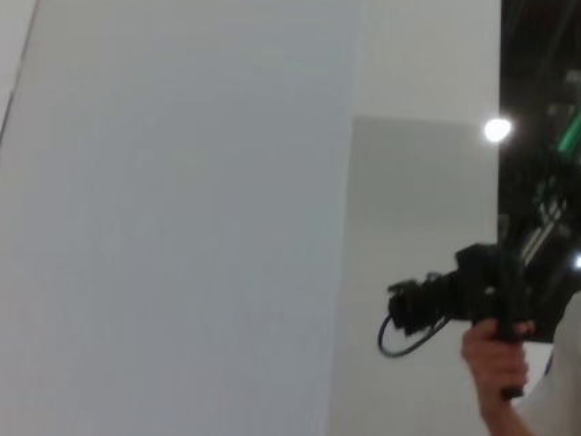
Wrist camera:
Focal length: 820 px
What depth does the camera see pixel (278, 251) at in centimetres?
89 centimeters
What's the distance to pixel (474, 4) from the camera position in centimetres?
224 centimeters
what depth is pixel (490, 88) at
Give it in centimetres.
212 centimeters
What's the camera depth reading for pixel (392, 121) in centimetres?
206 centimeters
